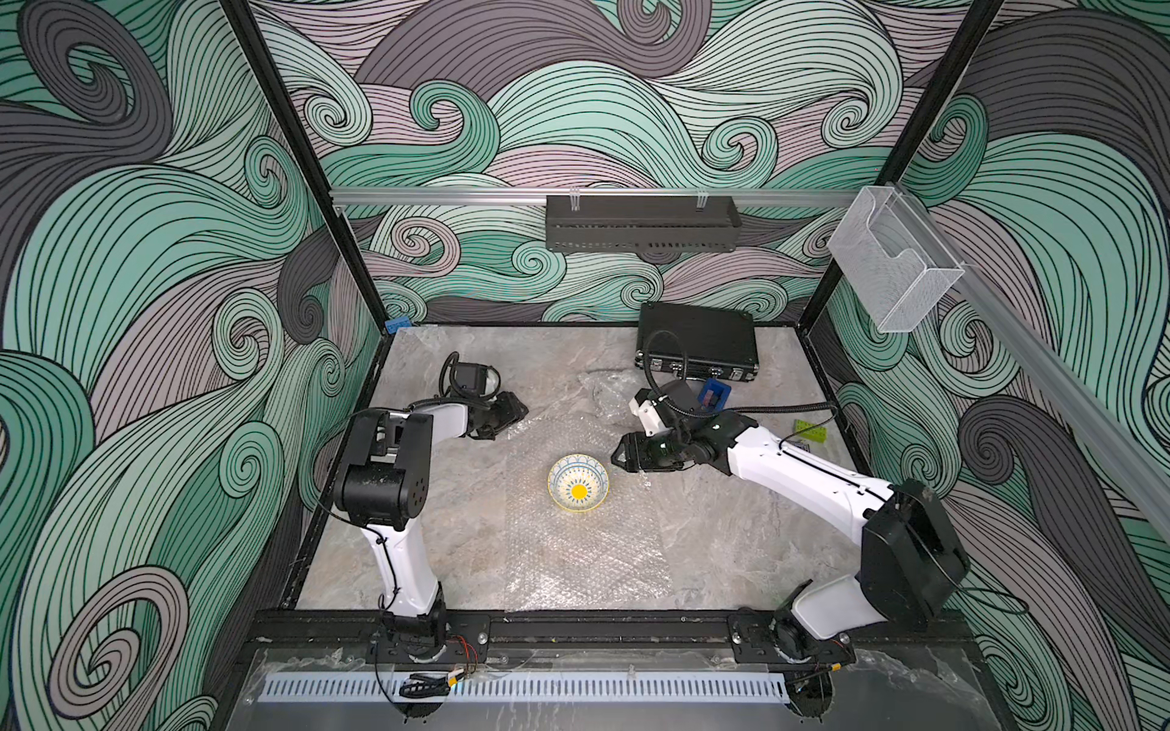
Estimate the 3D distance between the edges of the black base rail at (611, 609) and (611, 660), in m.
0.07
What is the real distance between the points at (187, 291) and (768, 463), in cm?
84.2
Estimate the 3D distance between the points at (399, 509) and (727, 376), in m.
0.82
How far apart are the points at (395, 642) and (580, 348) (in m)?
0.75
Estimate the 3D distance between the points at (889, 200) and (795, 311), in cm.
39.4
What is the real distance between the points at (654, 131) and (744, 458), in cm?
66.8
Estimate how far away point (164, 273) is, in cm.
60.8
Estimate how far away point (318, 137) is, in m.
0.89
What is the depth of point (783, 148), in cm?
91.7
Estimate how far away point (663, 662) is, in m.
0.73
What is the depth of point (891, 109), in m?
0.85
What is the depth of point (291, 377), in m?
0.89
